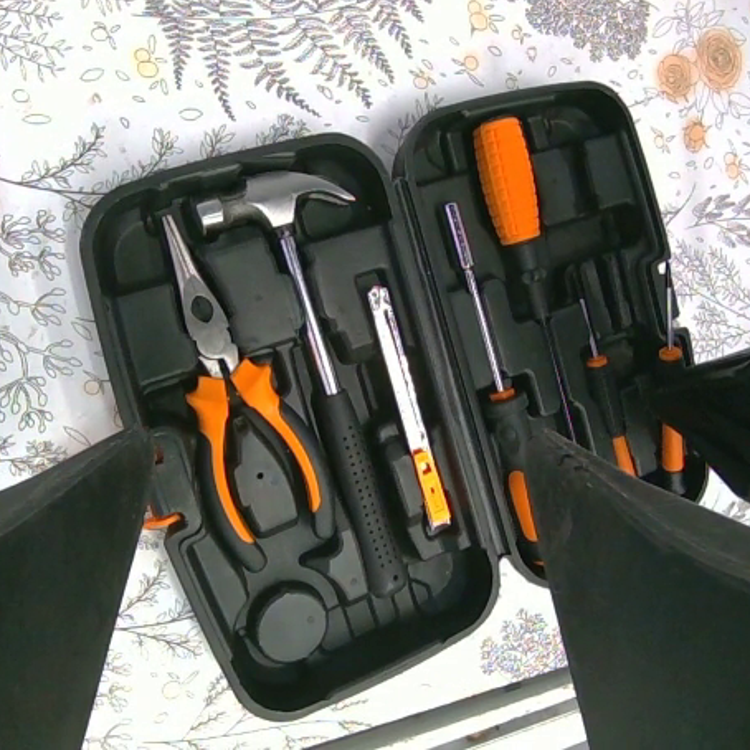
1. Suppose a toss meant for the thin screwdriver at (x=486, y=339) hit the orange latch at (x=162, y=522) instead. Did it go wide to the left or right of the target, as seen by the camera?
left
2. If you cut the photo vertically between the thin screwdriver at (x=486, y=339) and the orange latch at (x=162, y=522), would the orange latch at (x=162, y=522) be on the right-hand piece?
no
